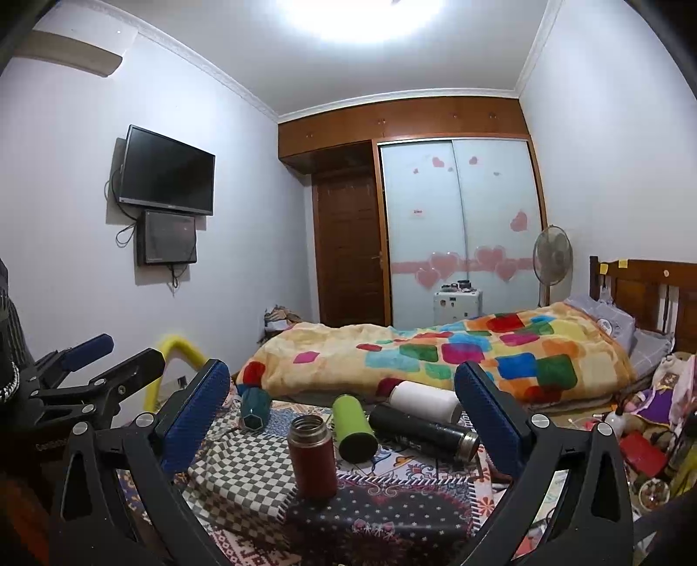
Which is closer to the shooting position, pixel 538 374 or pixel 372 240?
pixel 538 374

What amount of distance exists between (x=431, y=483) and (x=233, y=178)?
2184 mm

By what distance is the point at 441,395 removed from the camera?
1.461 ft

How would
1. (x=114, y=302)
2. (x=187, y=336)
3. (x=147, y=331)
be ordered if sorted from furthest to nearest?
(x=187, y=336), (x=147, y=331), (x=114, y=302)

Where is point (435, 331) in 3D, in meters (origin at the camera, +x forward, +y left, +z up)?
(1.153, -0.426, -0.195)

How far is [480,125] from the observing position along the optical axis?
191.8 cm

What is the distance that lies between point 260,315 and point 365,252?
1400 millimetres

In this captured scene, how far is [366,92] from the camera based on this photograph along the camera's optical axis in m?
2.079

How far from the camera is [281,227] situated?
2626mm

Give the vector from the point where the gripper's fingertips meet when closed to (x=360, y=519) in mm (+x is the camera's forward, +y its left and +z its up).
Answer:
(121, -24, -259)

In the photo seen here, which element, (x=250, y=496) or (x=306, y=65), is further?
(x=306, y=65)

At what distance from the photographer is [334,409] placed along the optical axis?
0.509 m

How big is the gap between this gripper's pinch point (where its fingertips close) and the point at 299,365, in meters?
0.808

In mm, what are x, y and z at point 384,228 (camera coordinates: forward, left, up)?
(2332, -382, 536)

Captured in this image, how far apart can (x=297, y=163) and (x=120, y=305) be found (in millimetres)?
2368

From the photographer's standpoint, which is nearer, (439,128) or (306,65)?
(306,65)

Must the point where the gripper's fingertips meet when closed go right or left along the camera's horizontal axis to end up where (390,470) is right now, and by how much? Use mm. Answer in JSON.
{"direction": "right", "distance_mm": 76}

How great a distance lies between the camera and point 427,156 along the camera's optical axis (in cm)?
215.7

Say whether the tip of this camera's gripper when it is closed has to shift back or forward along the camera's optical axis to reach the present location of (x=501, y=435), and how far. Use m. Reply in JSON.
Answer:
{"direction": "back", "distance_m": 0.056}

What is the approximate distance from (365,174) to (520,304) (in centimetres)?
217.2

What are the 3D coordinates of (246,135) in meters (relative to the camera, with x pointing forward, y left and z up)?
(1.992, 0.831, 1.348)

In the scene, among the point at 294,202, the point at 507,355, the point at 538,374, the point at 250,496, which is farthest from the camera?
the point at 294,202

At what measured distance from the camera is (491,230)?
204.5 cm

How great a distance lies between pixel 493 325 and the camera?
1107 millimetres

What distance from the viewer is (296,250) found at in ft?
9.680

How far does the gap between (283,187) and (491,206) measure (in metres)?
2.071

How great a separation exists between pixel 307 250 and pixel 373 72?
2.144 m
